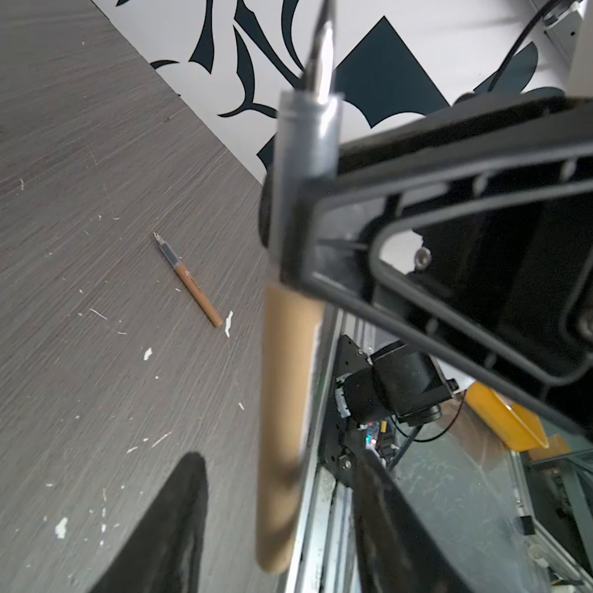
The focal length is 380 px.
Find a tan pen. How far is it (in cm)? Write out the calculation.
Pixel: (166, 250)
Endpoints: (154, 232), (220, 326)
Size in pixels = √((220 - 154)² + (326 - 232)²) = 115 px
Real size ≈ 12.6 cm
Distance from the camera = focal length × real size / size in pixels = 380 × 12.6 / 115 = 41.6 cm
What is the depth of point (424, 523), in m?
0.51
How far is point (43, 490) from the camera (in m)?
0.26
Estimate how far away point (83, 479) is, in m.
0.28
